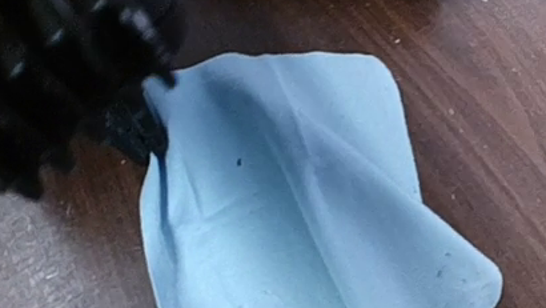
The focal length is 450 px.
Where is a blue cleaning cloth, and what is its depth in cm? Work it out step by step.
Pixel: (304, 267)
Edge pixels: (151, 283), (411, 153)
Span in pixels = sqrt((411 - 151)**2 + (283 - 153)**2) = 291 px
Physical span ~ 10.7 cm
Depth = focal length * physical span / span in pixels = 450 * 10.7 / 291 = 16.5 cm
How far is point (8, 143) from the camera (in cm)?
3.7
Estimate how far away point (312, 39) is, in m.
0.189
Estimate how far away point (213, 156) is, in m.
0.162
